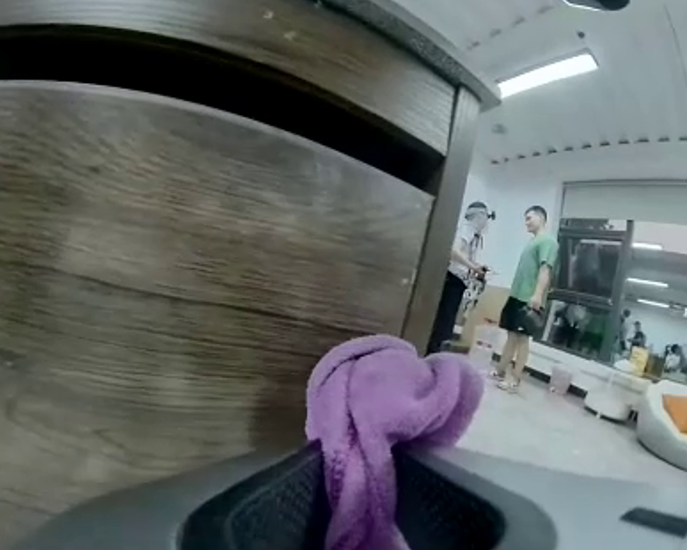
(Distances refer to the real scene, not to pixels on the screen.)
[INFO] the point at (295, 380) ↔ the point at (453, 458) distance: 0.075 meters
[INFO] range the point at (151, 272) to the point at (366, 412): 0.094 meters
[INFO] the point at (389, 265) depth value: 0.130 meters
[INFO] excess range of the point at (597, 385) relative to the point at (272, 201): 1.872 meters
